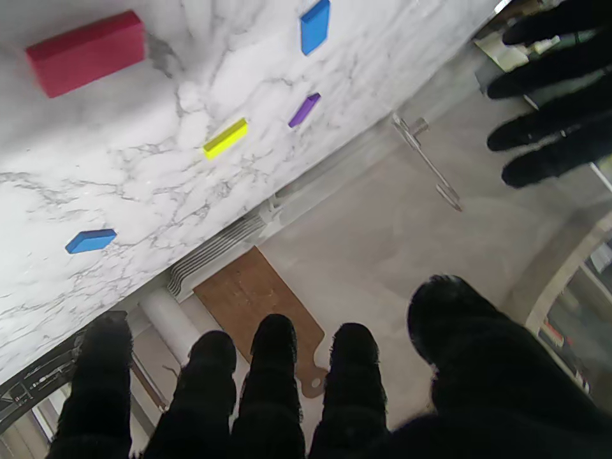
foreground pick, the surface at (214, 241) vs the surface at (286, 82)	The surface at (286, 82).
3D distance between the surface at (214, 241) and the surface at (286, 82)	48.2cm.
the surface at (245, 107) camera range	28.3cm.
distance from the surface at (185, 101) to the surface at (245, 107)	8.2cm.
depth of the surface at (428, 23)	46.8cm.
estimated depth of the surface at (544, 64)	27.1cm.
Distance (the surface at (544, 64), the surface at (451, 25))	36.8cm.
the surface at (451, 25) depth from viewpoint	57.6cm.
